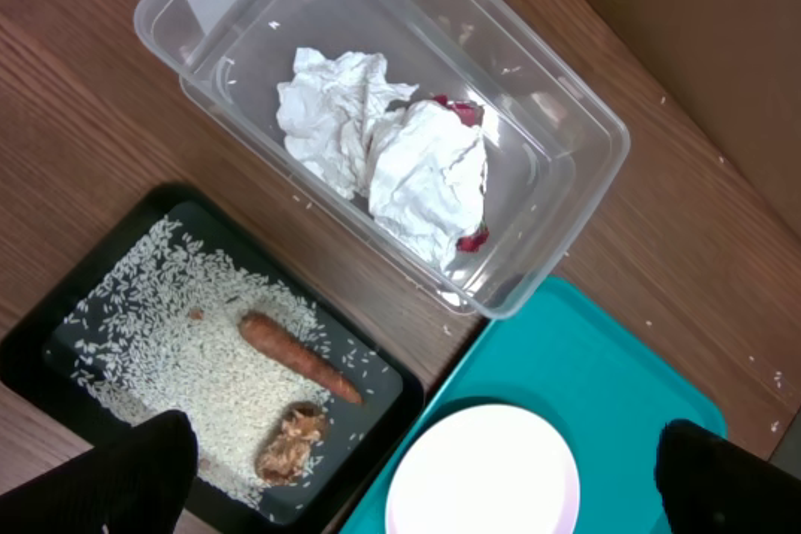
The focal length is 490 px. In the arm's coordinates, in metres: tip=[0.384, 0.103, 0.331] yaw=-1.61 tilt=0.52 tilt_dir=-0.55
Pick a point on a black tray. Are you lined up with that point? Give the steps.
Black tray: at (36, 354)
Spot straight below the gripper: (321, 303)
Gap right in the image ≈ -0.212 m
Gap up in the image ≈ -0.038 m
Image right, in the arm's axes = (cos(yaw), sin(yaw)) = (cos(-1.61), sin(-1.61)) = (-0.039, -0.999)
Image up, in the arm's axes = (-sin(yaw), cos(yaw)) = (0.999, -0.039)
Move = gap right · image right + gap up · image up = -0.212 · (-0.039, -0.999) + (-0.038) · (0.999, -0.039) = (-0.030, 0.213) m
Goal = tip + move = (0.384, 0.103) + (-0.030, 0.213) = (0.354, 0.316) m
Length of the move = √((-0.030)² + 0.213²) = 0.215 m
Lined up (within 0.02 m)? 0.215 ≥ 0.02, so no
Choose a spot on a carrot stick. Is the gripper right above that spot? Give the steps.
Carrot stick: at (266, 334)
Spot straight below the gripper: (321, 303)
Gap right in the image ≈ -0.044 m
Gap up in the image ≈ -0.024 m
Image right, in the arm's axes = (cos(yaw), sin(yaw)) = (cos(-1.61), sin(-1.61)) = (-0.039, -0.999)
Image up, in the arm's axes = (-sin(yaw), cos(yaw)) = (0.999, -0.039)
Move = gap right · image right + gap up · image up = -0.044 · (-0.039, -0.999) + (-0.024) · (0.999, -0.039) = (-0.022, 0.045) m
Goal = tip + move = (0.384, 0.103) + (-0.022, 0.045) = (0.362, 0.148) m
Length of the move = √((-0.022)² + 0.045²) = 0.050 m
Lined up (within 0.02 m)? 0.050 ≥ 0.02, so no
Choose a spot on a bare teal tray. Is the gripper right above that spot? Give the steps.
Bare teal tray: at (557, 363)
Spot straight below the gripper: (321, 303)
Gap right in the image ≈ 0.227 m
Gap up in the image ≈ -0.060 m
Image right, in the arm's axes = (cos(yaw), sin(yaw)) = (cos(-1.61), sin(-1.61)) = (-0.039, -0.999)
Image up, in the arm's axes = (-sin(yaw), cos(yaw)) = (0.999, -0.039)
Move = gap right · image right + gap up · image up = 0.227 · (-0.039, -0.999) + (-0.060) · (0.999, -0.039) = (-0.069, -0.224) m
Goal = tip + move = (0.384, 0.103) + (-0.069, -0.224) = (0.315, -0.121) m
Length of the move = √((-0.069)² + (-0.224)²) = 0.234 m
Lined up (within 0.02 m)? 0.234 ≥ 0.02, so no
